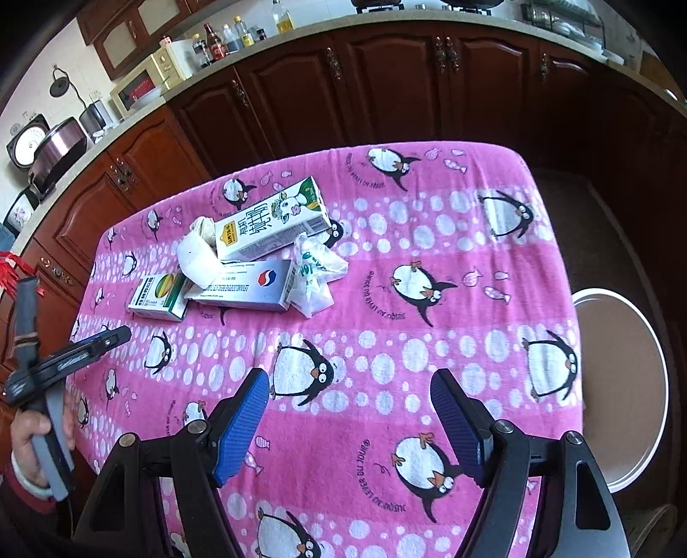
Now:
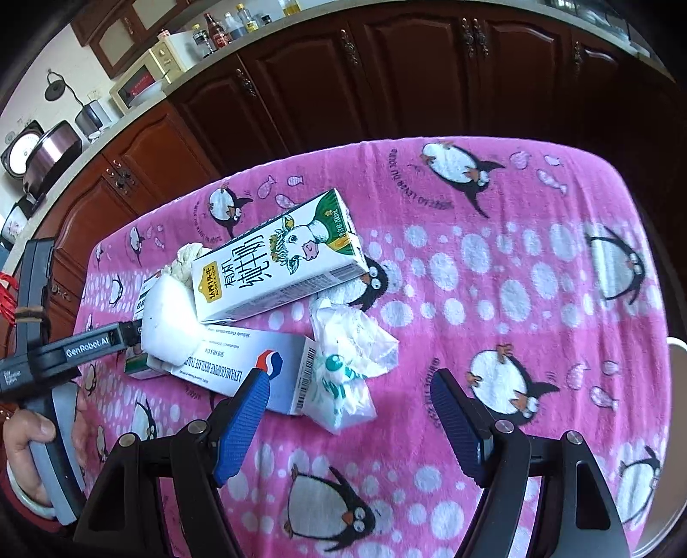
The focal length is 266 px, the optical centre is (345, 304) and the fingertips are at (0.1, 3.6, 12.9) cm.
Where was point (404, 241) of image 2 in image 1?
[353, 208]
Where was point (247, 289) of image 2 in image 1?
[255, 235]
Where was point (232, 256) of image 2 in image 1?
[245, 216]
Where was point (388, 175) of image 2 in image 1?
[345, 169]
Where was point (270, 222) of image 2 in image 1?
[271, 196]
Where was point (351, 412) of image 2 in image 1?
[317, 292]
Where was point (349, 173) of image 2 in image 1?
[321, 168]
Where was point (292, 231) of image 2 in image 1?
[285, 200]
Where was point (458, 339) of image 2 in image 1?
[386, 260]
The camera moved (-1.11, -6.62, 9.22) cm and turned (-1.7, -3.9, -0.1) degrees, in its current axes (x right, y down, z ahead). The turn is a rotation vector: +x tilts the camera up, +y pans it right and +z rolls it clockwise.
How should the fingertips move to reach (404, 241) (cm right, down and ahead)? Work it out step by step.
Same point in image 1: (353, 208)
Lens distortion: too large to triangulate
Depth by eye ≈ 16.3 cm
Right of the camera ≈ 3.7 cm
Down from the camera ≈ -4.0 cm
From the fingertips = (right, down, depth) - fingertips = (3.7, -4.0, 16.3) - (0.1, 3.6, 12.9) = (3.6, -7.6, 3.4) cm
Between the fingers? no
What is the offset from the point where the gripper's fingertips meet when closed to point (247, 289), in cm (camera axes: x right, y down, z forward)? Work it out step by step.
Same point in image 1: (255, 235)
Lens distortion: too large to triangulate
Depth by eye ≈ 15.5 cm
Right of the camera ≈ -6.0 cm
Down from the camera ≈ -0.9 cm
From the fingertips = (right, down, depth) - fingertips = (-6.0, -0.9, 15.5) - (0.1, 3.6, 12.9) = (-6.1, -4.5, 2.6) cm
Between the fingers? no
